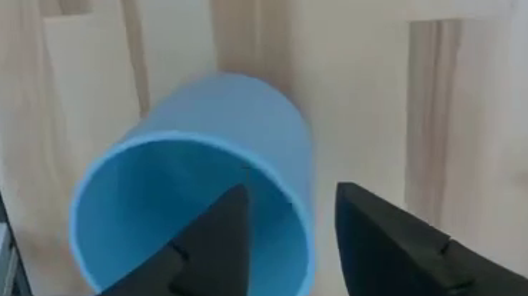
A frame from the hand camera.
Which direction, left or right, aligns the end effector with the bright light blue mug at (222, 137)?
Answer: left
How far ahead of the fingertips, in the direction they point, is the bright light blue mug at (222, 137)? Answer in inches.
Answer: 1.2
